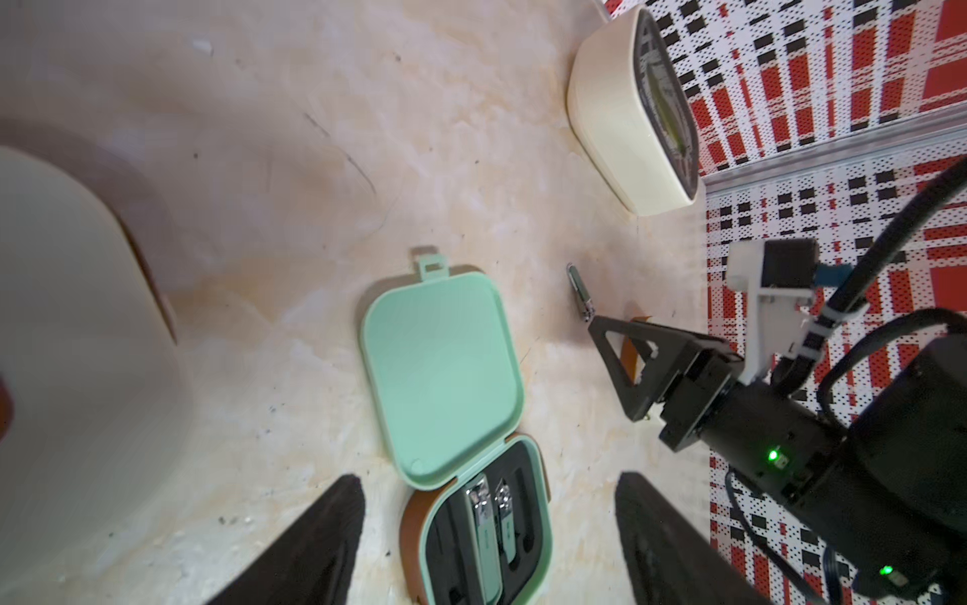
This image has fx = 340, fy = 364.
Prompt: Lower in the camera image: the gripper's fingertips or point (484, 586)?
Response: point (484, 586)

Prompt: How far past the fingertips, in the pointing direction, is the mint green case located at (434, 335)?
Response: 114 millimeters

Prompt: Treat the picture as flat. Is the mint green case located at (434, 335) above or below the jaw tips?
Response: above

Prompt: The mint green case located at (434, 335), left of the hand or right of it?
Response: left

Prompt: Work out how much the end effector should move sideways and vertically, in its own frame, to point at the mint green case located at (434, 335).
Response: left 31 millimeters; down 24 millimeters

